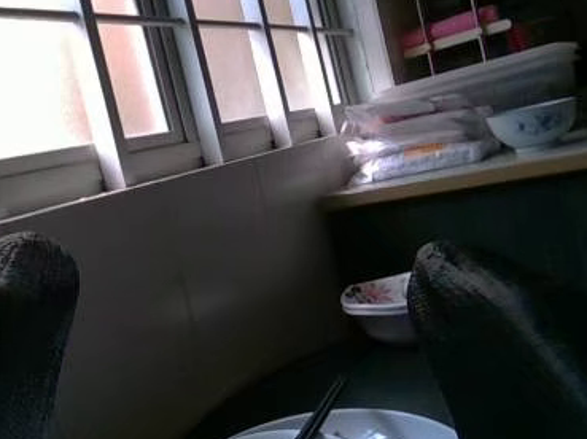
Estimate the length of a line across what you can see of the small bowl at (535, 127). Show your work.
Real span ≈ 10.0 cm
Edges: (497, 137), (574, 118)
Apparent span = √((574 - 497)² + (137 - 118)²) = 79 px
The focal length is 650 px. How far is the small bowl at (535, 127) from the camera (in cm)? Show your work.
Depth = focal length · real span / apparent span = 650 · 10.0 / 79 = 82.3 cm
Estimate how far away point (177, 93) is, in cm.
89.2
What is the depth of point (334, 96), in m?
1.245
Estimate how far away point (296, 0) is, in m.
1.181
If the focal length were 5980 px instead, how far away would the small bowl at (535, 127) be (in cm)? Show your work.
Depth = focal length · real span / apparent span = 5980 · 10.0 / 79 = 757.0 cm
